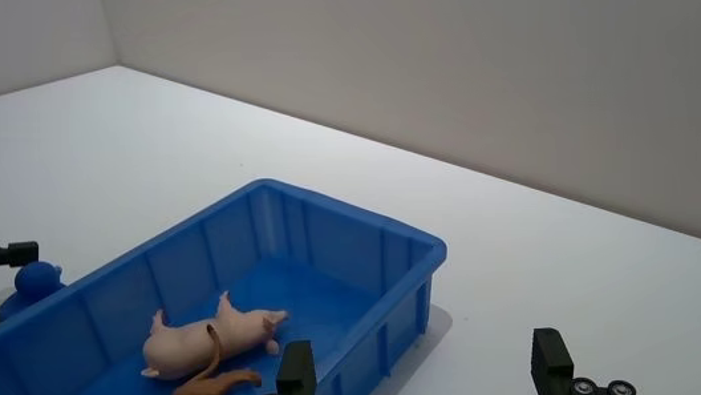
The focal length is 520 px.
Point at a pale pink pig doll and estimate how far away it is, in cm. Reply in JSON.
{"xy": [175, 351], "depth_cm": 32.6}
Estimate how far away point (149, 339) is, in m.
0.33
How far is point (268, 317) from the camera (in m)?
0.36
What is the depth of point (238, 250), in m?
0.42
